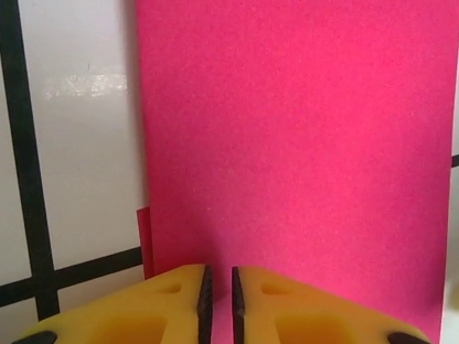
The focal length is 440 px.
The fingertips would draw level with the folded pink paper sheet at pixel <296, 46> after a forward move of 3.3 cm.
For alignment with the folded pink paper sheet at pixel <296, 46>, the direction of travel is right.
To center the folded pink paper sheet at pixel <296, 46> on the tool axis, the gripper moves 1.8 cm right and 4.3 cm up.
